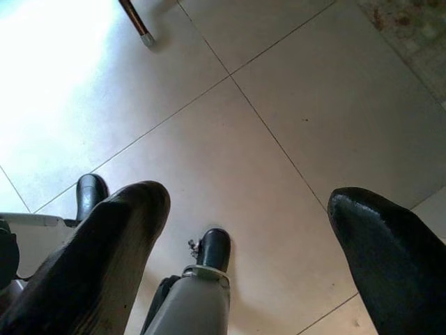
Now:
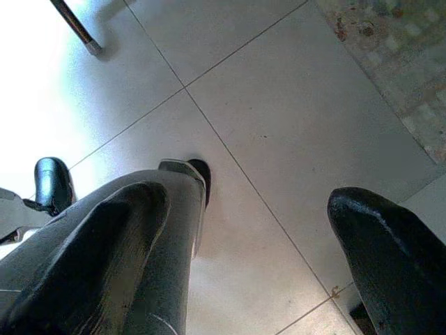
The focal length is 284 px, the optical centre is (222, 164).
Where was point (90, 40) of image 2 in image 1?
[146, 32]
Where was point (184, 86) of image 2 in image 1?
[229, 74]
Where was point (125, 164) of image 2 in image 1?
[170, 148]
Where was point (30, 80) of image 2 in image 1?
[88, 70]
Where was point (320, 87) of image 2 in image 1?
[359, 74]
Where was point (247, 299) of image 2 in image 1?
[290, 283]
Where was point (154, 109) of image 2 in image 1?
[201, 96]
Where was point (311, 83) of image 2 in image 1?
[349, 70]
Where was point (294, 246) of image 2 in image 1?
hidden
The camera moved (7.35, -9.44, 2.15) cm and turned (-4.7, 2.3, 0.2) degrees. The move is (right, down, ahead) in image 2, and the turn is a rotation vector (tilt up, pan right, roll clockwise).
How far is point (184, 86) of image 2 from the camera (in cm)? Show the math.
In image 1: (229, 74)
Lens distortion: small
With the camera's turn undone = (229, 74) rotated by (4.7, -2.3, -0.2) degrees = (217, 48)
Disparity in y = 48 - 86 = -38 px
Pixels from centre = 48 - 164 = -116 px
Depth = (focal length * move down - pixels from centre * move ahead) / disparity = (284 * (-9.44) - (-116) * 2.15) / (-38) = (-2680.96 - (-249.4)) / (-38) = -2431.56 / (-38) = 64.0 cm
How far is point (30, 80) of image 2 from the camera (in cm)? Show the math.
In image 1: (88, 70)
Lens distortion: small
With the camera's turn undone = (88, 70) rotated by (4.7, -2.3, -0.2) degrees = (69, 42)
Disparity in x = 69 - 30 = 39 px
Pixels from centre = 69 - 222 = -153 px
Depth = (focal length * move right - pixels from centre * move ahead) / disparity = (284 * 7.35 - (-153) * 2.15) / 39 = (2087.4 - (-328.95)) / 39 = 2416.35 / 39 = 62.0 cm
